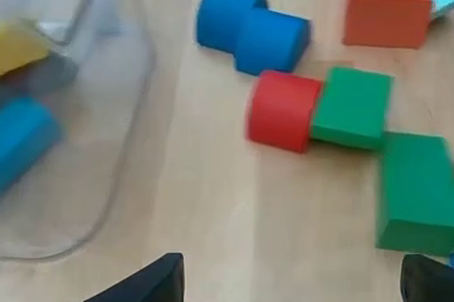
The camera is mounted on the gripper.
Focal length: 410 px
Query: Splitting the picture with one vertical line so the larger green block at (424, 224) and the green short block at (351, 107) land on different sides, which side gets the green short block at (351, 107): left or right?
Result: left
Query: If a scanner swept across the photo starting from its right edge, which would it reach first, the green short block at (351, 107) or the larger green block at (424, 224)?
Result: the larger green block
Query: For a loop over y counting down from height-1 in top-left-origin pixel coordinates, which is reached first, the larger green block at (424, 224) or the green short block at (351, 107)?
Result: the larger green block
